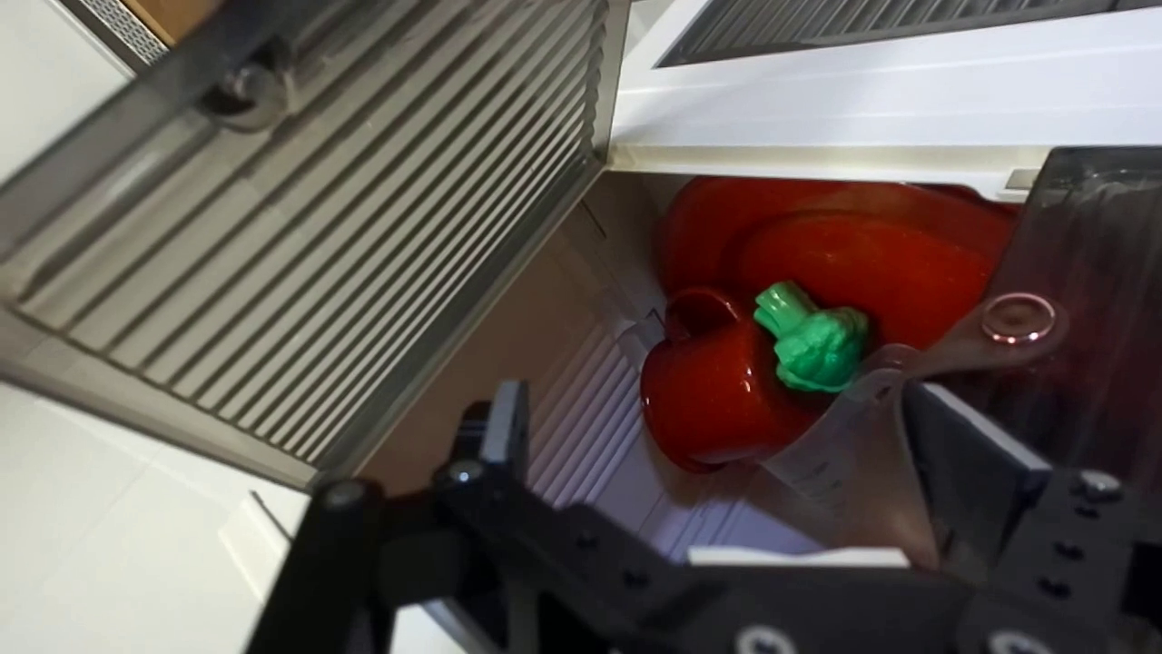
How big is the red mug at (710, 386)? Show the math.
Physical size ~ 9.5 cm
Edge pixels: (666, 338), (773, 453)
Apparent size = sqrt((773 - 666)**2 + (453 - 338)**2) = 157 px
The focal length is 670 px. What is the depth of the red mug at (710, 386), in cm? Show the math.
Distance = focal length * physical size / apparent size = 670 * 9.5 / 157 = 40.5 cm
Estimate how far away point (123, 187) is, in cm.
11.4
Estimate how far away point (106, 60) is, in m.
1.745
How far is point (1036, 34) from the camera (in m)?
0.212
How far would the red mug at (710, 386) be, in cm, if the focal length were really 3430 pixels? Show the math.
Distance = focal length * physical size / apparent size = 3430 * 9.5 / 157 = 207.5 cm
